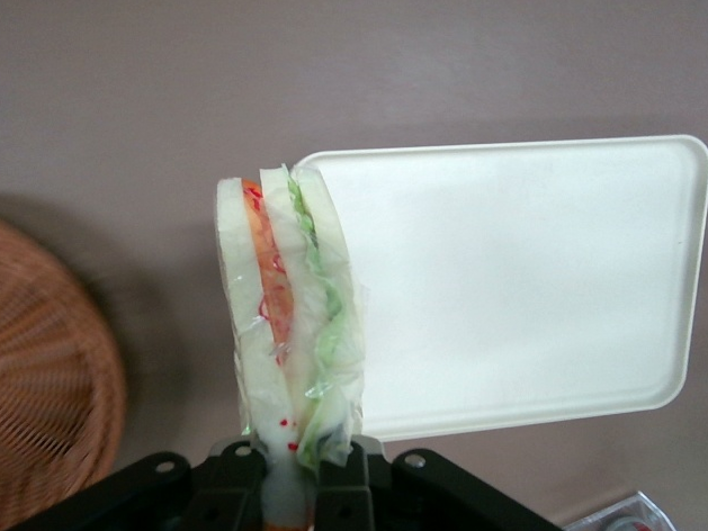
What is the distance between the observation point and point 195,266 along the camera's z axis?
1.204 feet

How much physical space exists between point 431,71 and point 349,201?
12.5cm

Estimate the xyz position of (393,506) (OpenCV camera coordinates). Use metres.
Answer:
(0.010, 0.059, 0.105)

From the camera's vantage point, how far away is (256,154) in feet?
1.165

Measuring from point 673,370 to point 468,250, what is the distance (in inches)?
10.13

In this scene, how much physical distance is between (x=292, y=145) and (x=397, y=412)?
260 millimetres

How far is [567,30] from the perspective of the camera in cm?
35.9

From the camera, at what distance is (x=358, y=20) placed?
0.342 metres

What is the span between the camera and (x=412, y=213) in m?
0.376

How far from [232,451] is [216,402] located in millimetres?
302

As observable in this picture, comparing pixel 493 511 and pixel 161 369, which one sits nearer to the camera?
pixel 493 511

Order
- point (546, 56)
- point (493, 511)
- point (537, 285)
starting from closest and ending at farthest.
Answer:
point (493, 511) → point (546, 56) → point (537, 285)

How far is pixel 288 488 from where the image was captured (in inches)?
4.44

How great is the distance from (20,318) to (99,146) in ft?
0.497

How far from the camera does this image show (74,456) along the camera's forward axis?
360mm

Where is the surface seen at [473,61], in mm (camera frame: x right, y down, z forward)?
(98, -167, 357)

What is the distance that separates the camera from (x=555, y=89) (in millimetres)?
367

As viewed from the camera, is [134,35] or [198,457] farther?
[198,457]

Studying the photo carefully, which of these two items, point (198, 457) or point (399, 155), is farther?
point (198, 457)

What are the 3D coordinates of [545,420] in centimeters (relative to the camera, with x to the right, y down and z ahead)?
(19.2, 15.5, 43.1)

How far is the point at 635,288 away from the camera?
41.2 centimetres

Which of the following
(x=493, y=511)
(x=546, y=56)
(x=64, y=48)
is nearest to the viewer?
(x=493, y=511)

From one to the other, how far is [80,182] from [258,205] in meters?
0.282
